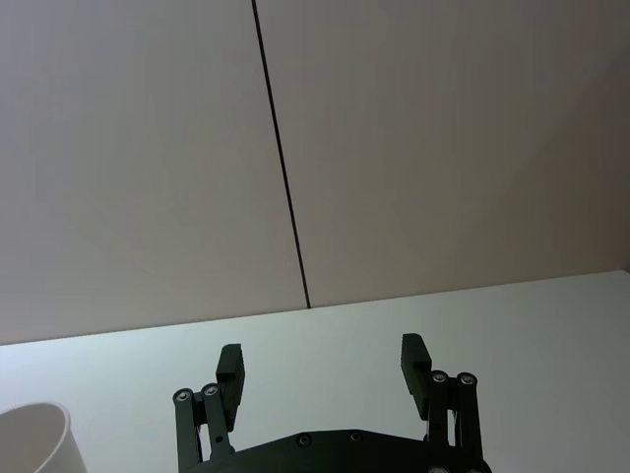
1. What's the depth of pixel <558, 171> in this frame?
46 centimeters
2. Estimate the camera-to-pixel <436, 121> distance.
44 centimeters
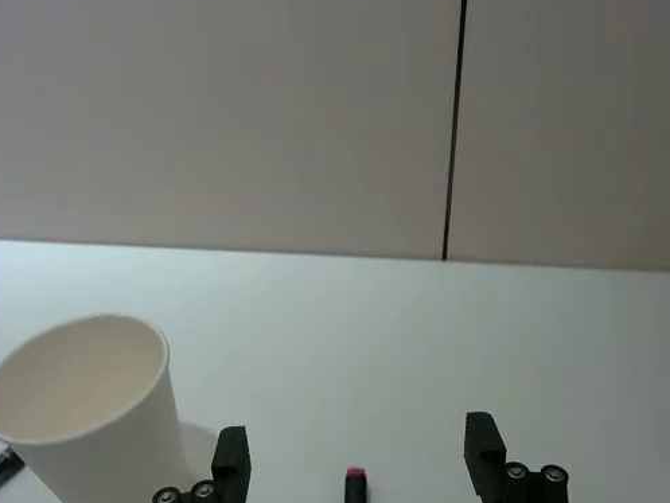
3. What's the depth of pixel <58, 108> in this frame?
50 centimeters
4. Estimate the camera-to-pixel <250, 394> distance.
40 centimeters
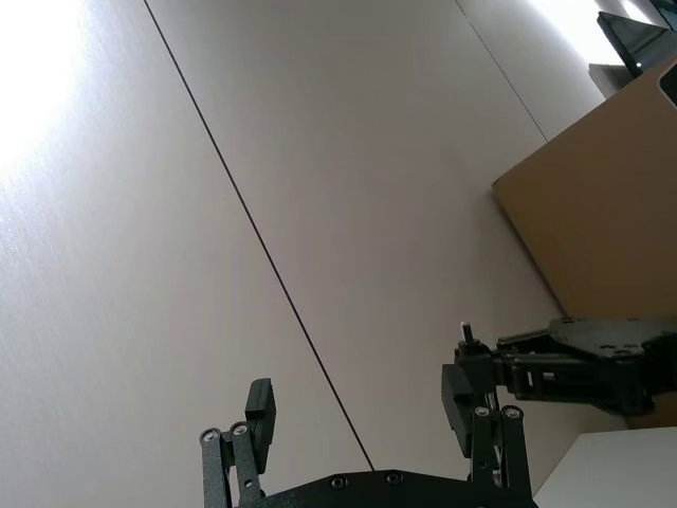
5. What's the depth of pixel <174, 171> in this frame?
58 centimeters
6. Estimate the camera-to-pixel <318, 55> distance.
80 centimeters
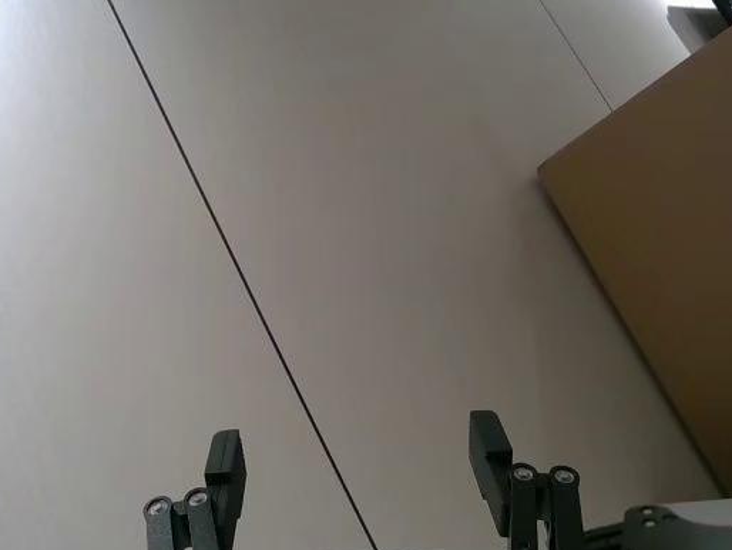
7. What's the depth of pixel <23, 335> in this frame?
46 centimeters
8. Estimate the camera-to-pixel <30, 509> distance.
42 centimeters
